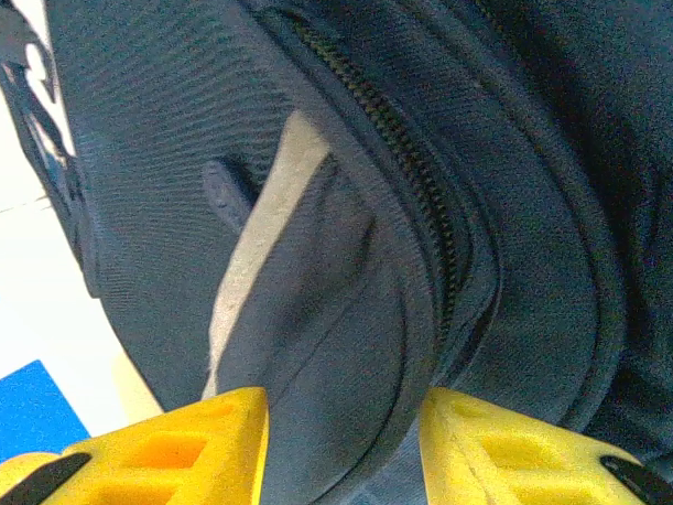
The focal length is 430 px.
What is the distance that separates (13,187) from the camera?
660 millimetres

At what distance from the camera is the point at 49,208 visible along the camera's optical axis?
0.739m

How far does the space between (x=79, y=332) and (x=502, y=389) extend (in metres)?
0.758

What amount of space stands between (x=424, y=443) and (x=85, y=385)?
0.744 metres

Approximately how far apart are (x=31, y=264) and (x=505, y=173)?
2.662 feet

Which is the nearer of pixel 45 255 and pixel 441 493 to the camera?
pixel 441 493

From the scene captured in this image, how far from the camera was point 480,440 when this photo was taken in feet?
0.225

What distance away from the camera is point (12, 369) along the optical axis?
642 millimetres

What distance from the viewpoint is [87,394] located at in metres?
0.677

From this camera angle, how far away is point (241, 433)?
0.073 meters

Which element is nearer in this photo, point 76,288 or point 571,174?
point 571,174

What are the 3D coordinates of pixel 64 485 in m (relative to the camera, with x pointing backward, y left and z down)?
(-0.057, 0.036, 0.031)

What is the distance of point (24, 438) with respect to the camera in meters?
0.622

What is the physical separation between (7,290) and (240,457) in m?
0.782

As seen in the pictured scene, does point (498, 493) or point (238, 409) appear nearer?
point (498, 493)

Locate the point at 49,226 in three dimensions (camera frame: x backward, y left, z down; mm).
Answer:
(-731, 491, -44)

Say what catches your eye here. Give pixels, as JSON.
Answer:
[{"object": "backpack", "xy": [350, 244]}]

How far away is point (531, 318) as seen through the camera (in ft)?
0.330
